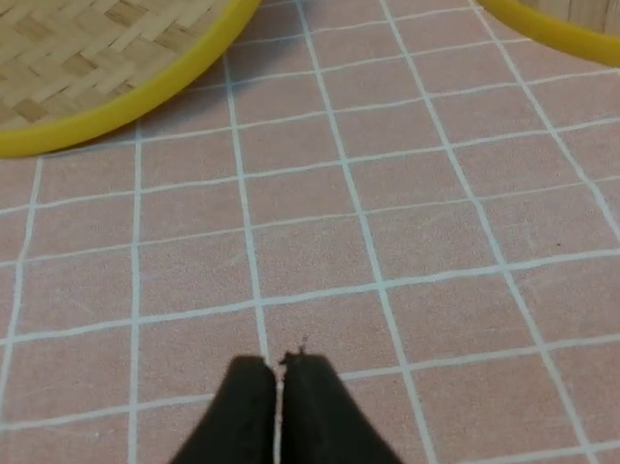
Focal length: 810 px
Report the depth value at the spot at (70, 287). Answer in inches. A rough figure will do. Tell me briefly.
Looking through the camera, the spot at (70, 287) is about 13 in away.
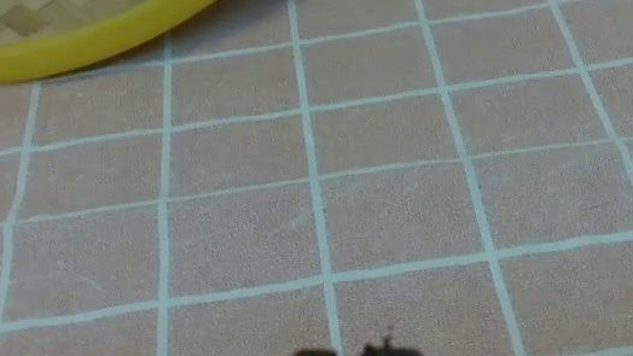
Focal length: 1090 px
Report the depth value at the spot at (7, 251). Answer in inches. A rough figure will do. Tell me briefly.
Looking through the camera, the spot at (7, 251) is about 13 in away.
